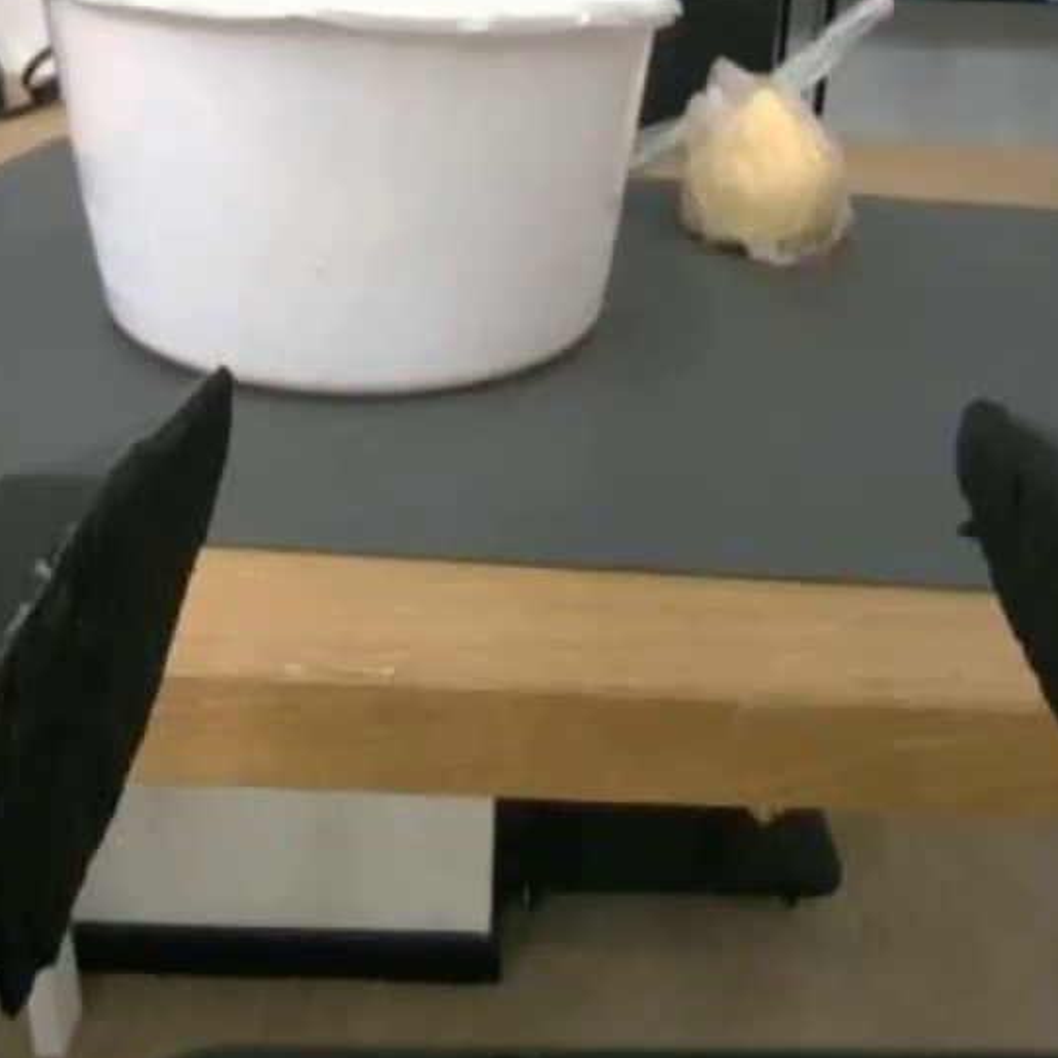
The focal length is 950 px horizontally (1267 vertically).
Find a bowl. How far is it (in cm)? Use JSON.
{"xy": [352, 184], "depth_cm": 27.8}
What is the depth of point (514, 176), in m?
0.297
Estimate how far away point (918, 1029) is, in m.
1.113
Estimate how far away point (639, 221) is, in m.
0.521
